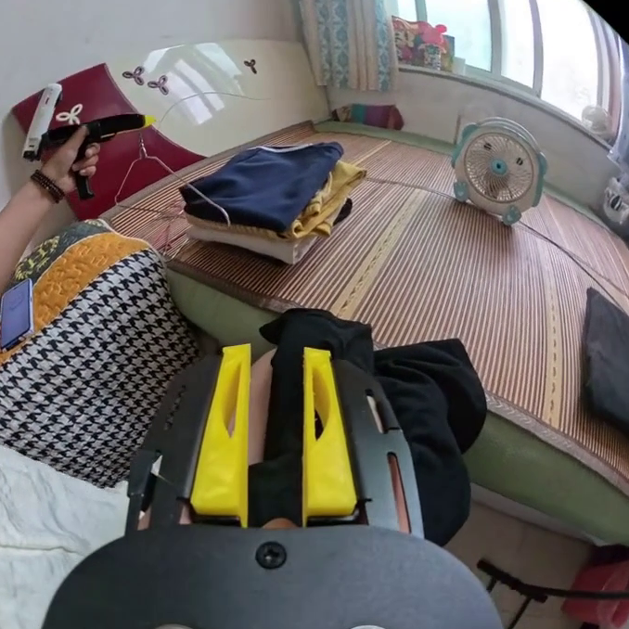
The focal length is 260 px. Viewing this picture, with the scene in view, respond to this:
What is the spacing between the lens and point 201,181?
1.717ft

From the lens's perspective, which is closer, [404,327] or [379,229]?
[404,327]

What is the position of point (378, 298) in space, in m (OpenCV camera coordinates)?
(0.135, -0.037, 0.549)

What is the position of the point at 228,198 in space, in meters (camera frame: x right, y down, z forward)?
(-0.177, -0.257, 0.519)

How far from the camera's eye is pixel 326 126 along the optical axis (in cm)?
164.0

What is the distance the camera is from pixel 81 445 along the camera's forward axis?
0.40m

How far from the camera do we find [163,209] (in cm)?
89.0

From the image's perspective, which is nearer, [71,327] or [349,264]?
[71,327]

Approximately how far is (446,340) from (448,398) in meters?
0.12

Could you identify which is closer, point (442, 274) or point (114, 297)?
point (114, 297)

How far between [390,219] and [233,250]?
18.13 inches

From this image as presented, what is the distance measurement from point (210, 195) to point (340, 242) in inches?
13.25

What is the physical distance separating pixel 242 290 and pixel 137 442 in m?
0.54

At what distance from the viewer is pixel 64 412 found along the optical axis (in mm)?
364

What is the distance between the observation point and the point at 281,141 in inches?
54.15

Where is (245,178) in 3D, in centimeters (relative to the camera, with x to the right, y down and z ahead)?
(-15.2, -32.4, 56.1)

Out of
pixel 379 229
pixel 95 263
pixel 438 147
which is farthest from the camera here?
pixel 438 147

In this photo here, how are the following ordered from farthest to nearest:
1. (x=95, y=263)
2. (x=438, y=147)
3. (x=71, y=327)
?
1. (x=438, y=147)
2. (x=95, y=263)
3. (x=71, y=327)

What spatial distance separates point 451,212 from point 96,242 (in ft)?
3.45

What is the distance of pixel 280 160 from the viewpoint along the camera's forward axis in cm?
62.0

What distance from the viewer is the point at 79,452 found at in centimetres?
39.3

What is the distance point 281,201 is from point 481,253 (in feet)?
1.81

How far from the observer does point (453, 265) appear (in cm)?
61.5
